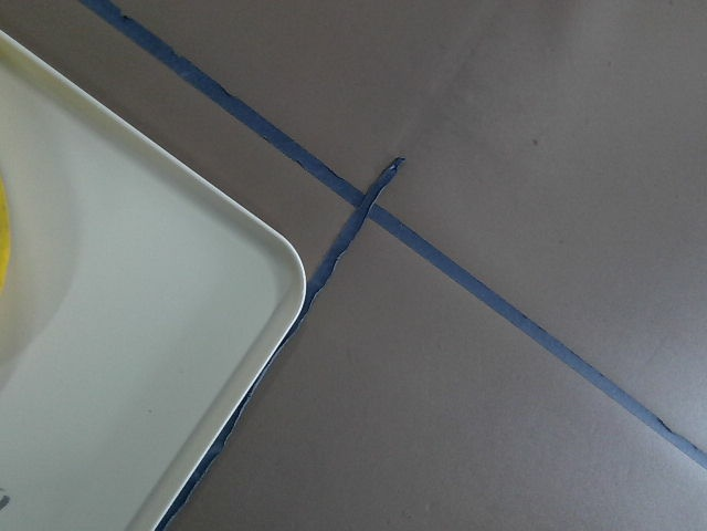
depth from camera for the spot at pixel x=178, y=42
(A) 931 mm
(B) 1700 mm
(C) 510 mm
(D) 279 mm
D
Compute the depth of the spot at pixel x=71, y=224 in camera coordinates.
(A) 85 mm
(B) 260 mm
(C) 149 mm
B
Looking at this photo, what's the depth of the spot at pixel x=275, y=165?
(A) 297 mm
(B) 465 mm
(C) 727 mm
A
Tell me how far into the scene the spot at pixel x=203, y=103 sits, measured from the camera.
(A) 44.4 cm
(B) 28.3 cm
B
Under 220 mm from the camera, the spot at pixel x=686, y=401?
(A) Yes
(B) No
B
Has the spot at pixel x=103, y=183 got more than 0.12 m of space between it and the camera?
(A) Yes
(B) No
A
